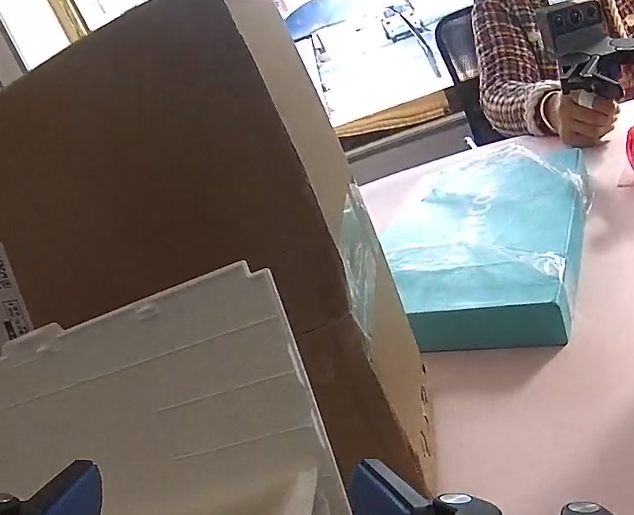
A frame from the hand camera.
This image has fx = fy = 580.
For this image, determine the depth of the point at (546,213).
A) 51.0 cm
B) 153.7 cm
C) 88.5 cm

A

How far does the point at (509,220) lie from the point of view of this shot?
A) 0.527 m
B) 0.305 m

A

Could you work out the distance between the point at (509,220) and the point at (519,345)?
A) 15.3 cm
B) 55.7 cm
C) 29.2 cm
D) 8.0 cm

A

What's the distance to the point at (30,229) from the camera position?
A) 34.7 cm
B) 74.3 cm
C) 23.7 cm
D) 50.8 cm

C

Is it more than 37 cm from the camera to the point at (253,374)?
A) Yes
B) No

B

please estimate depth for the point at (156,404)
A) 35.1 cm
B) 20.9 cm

B

